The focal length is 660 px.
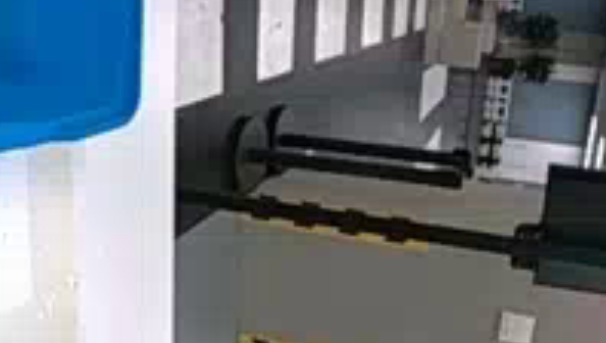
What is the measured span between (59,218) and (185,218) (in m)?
1.846

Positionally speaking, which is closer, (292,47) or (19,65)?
(19,65)

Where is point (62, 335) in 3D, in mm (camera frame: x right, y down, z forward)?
(-196, 135, 553)

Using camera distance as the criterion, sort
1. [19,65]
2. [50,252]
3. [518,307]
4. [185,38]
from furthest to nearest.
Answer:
1. [518,307]
2. [185,38]
3. [50,252]
4. [19,65]

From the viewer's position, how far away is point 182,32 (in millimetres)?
2153

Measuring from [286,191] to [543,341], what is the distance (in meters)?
1.204

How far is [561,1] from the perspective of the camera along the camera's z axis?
1103.5 cm

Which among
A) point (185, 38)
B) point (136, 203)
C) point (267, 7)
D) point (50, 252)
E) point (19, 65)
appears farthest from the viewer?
point (267, 7)

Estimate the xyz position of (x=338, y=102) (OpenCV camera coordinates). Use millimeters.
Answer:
(217, -411, 3968)

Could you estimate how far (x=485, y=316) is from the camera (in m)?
2.541

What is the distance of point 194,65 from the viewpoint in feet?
7.453

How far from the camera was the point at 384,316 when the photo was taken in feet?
8.835

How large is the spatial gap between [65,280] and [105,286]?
58 mm

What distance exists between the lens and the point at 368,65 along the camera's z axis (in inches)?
178.66

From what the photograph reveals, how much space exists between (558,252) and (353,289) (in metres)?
1.201

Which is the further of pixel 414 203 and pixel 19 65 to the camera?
pixel 414 203

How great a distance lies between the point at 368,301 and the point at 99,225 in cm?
222.0

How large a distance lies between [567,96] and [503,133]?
1.299 metres

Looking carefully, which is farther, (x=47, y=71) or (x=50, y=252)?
(x=50, y=252)

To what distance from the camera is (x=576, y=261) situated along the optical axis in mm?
1615

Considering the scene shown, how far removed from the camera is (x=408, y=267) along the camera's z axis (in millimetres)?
2604

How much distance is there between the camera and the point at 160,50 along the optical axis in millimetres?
636

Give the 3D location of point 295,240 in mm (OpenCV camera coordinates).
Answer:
(-27, 286, 2750)
